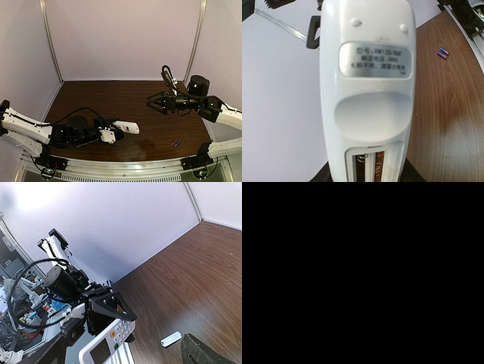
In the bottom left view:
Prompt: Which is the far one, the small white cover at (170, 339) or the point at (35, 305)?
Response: point at (35, 305)

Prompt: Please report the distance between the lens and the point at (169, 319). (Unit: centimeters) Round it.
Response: 43

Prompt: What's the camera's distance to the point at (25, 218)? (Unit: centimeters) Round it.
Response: 60

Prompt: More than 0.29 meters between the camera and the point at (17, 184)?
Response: yes

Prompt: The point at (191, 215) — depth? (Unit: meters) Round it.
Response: 0.80

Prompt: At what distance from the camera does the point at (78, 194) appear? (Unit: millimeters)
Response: 619

